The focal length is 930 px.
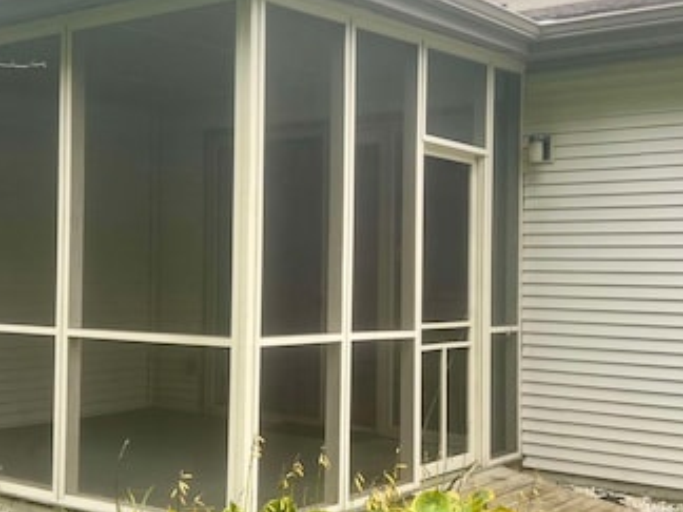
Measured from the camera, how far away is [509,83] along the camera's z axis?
6.53m

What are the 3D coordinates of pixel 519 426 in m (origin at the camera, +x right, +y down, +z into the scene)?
(1.26, 1.21, 6.65)

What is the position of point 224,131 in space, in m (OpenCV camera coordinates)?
(-1.00, -1.06, 7.89)

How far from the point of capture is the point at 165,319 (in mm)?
8305

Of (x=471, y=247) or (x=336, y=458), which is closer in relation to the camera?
(x=336, y=458)

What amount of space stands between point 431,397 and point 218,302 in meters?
2.15

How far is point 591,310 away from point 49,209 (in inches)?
167

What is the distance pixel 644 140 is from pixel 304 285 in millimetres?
2649

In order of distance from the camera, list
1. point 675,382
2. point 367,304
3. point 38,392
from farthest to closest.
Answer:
point 38,392 > point 675,382 > point 367,304

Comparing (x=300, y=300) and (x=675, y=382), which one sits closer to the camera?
(x=300, y=300)

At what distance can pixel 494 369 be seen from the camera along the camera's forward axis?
21.1 ft

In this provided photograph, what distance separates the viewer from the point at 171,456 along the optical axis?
21.4 feet

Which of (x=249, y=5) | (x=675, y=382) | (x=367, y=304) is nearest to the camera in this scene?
(x=249, y=5)

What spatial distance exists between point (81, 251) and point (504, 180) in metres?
2.97

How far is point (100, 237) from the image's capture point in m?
7.63

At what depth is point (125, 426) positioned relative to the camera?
774 centimetres

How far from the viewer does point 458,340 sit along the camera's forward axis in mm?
6090

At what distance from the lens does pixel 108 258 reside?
25.5 feet

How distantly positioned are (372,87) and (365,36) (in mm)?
283

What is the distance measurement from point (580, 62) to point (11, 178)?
4511 millimetres

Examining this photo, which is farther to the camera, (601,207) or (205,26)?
(601,207)

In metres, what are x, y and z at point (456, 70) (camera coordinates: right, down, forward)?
(0.73, -1.18, 5.93)

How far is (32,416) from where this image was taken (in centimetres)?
760
